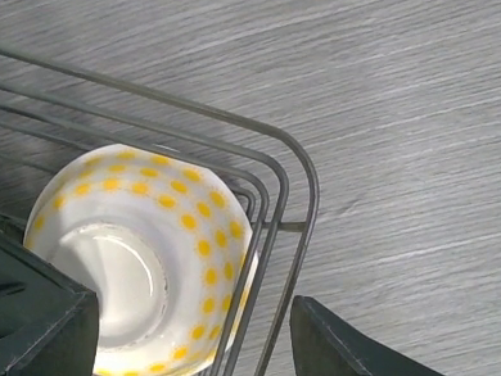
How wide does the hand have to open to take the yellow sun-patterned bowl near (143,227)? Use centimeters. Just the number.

9.3

